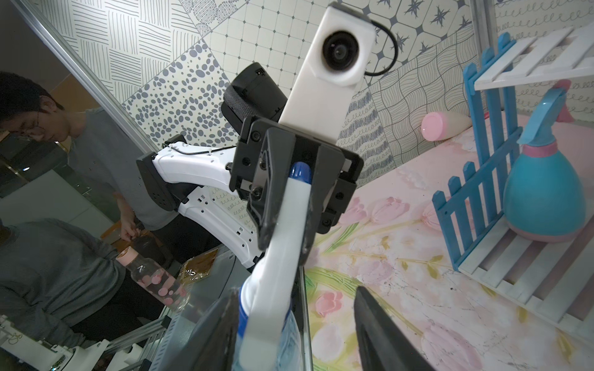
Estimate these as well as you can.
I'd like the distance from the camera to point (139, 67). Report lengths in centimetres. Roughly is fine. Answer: 59 cm
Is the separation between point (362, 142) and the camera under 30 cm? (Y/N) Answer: N
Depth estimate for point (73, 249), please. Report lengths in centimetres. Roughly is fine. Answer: 110 cm
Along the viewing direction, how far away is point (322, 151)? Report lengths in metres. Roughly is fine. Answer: 0.14 m
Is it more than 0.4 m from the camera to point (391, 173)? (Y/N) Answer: Y
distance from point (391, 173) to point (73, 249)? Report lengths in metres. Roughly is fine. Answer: 1.58 m
